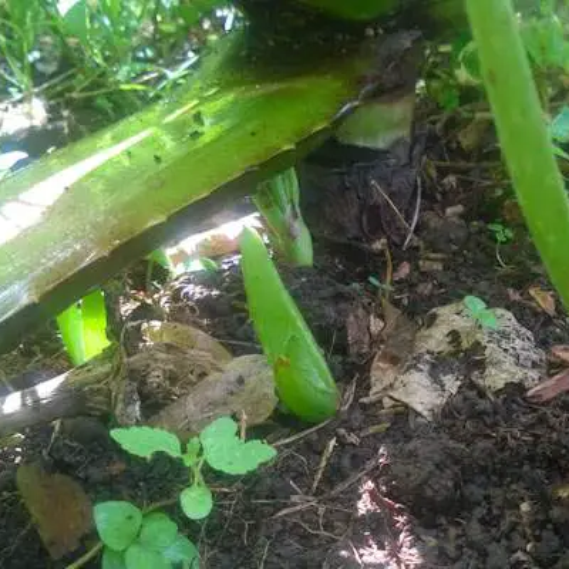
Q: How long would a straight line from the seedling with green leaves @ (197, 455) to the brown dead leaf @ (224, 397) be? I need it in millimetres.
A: 65
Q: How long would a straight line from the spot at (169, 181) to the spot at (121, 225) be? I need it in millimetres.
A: 32
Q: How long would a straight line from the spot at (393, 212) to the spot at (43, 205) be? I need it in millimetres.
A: 201
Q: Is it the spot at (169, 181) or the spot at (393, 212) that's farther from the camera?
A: spot at (393, 212)
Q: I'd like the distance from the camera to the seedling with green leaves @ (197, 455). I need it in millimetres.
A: 575
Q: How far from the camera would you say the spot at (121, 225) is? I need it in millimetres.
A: 581
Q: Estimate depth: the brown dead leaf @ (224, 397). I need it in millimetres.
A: 638
